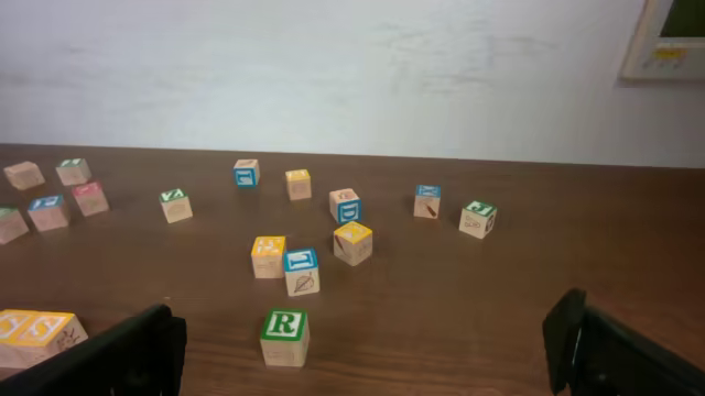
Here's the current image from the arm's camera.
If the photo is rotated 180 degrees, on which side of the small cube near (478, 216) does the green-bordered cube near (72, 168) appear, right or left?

right

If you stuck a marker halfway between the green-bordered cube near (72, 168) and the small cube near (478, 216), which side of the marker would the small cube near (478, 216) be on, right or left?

right

